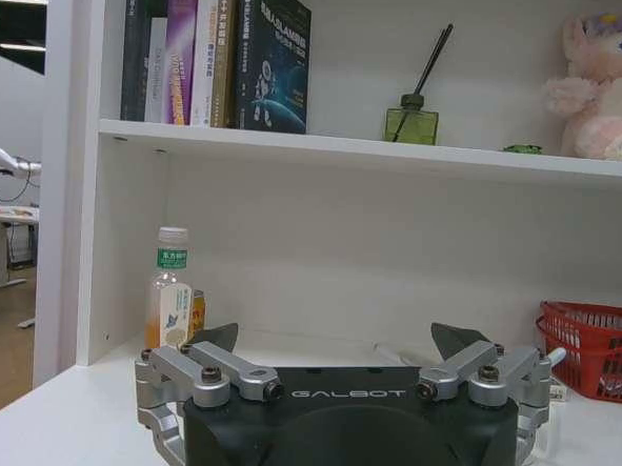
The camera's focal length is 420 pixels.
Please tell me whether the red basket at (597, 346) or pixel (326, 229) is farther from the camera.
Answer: Pixel (326, 229), I'd say.
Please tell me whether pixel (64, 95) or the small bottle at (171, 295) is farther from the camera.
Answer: Pixel (64, 95), I'd say.
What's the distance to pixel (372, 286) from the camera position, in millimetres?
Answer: Pixel (372, 286) sits about 774 millimetres away.
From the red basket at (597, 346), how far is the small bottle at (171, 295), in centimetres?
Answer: roughly 61.2 centimetres
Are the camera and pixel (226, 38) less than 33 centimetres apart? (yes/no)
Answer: No.
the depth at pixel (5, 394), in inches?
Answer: Somewhere near 73.3 inches.
